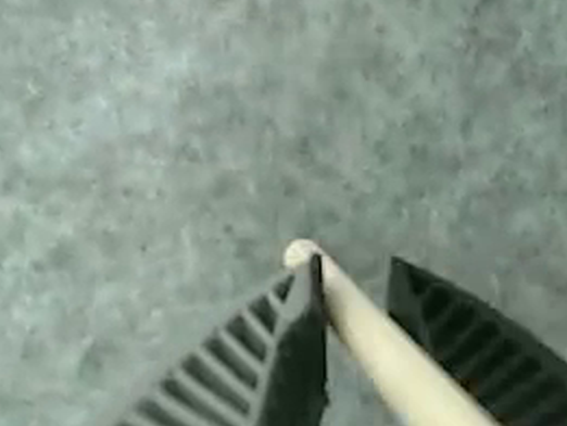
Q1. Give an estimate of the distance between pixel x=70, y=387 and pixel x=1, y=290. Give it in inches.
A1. 0.7 inches

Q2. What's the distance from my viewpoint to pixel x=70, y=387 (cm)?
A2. 15.4 centimeters

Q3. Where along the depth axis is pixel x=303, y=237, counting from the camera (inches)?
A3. 6.0 inches

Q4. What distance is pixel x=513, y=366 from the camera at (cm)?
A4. 10.6 centimeters

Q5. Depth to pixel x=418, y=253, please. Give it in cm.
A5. 14.9 centimeters

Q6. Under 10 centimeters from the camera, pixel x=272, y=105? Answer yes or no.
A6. no

